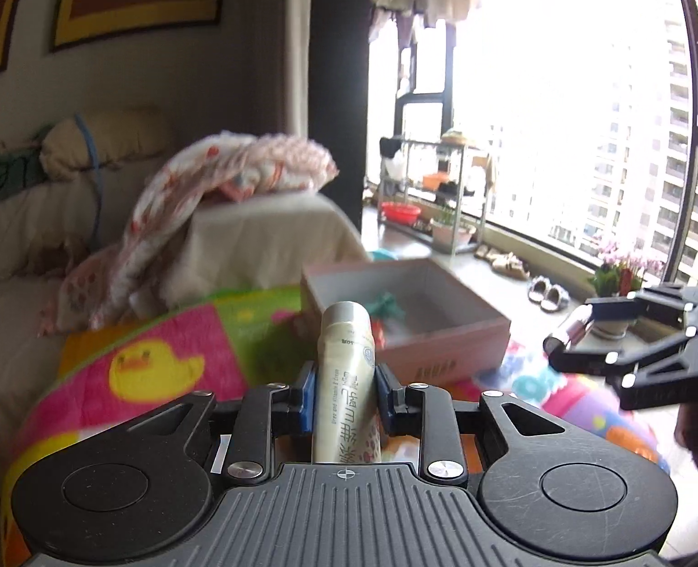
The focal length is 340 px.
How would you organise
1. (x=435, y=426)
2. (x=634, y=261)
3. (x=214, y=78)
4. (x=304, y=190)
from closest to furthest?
1. (x=435, y=426)
2. (x=304, y=190)
3. (x=214, y=78)
4. (x=634, y=261)

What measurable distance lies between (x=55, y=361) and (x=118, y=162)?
687 mm

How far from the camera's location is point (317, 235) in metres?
0.565

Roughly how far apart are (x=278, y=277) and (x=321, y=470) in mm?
516

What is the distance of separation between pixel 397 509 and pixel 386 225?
2940 mm

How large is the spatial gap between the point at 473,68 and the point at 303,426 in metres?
2.985

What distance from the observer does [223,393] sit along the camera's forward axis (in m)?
0.324

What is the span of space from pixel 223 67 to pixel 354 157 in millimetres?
613

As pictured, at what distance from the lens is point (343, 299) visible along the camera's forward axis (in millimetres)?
488

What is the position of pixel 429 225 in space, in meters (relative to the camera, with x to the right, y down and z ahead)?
(0.631, -0.450, 2.584)

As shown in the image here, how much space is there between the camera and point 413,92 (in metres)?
2.699

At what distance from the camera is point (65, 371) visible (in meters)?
0.318

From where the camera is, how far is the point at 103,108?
852 millimetres

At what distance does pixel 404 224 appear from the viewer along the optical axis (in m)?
2.781

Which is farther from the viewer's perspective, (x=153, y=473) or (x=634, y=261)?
(x=634, y=261)

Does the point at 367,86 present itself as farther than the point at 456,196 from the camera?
No

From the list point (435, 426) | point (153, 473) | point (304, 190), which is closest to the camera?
point (153, 473)

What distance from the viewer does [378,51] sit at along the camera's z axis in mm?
2989

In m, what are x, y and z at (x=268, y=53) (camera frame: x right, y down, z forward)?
(-0.220, -0.635, 0.765)

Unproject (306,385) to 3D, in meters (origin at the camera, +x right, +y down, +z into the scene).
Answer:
(-0.014, 0.033, 0.107)

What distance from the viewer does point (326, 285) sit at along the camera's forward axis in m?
0.472

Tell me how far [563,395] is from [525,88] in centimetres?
249.2

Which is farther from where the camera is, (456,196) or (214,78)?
(456,196)
